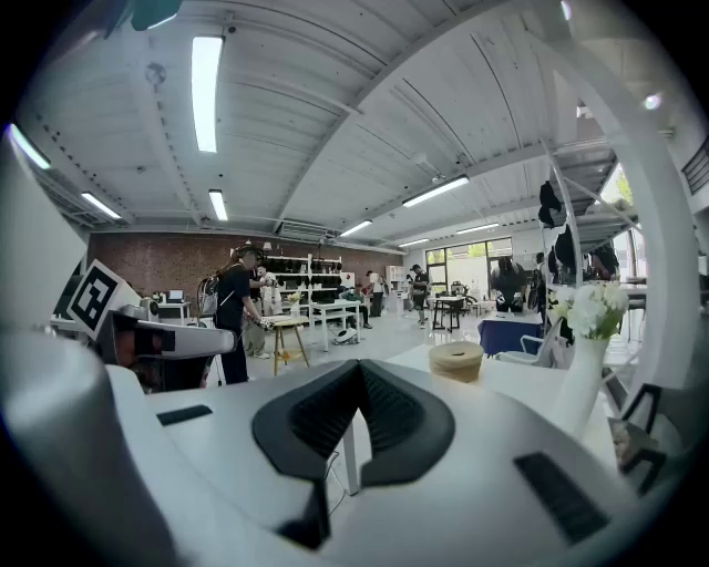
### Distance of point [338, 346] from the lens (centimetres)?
294.2

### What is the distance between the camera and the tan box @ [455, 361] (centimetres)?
48.8

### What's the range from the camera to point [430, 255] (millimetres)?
4993

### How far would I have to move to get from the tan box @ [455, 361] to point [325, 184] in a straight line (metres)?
3.246

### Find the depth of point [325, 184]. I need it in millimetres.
2817

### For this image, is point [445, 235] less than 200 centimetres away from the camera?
no

